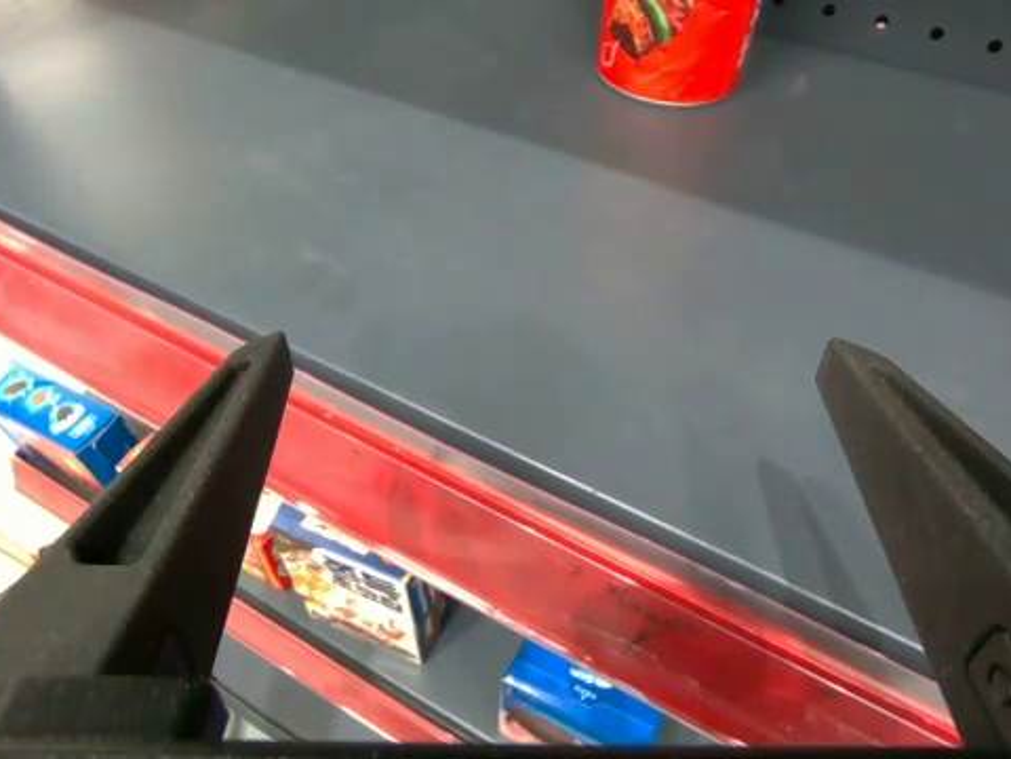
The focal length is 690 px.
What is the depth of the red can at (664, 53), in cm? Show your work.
Real size ~ 6.1 cm
Edges: (599, 53), (746, 53)
Size in the image = 746 - 599 = 147 px
Distance = focal length * real size / size in the image = 690 * 6.1 / 147 = 28.6 cm
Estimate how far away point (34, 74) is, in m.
0.282
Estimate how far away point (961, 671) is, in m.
0.086
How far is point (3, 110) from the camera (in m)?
0.264
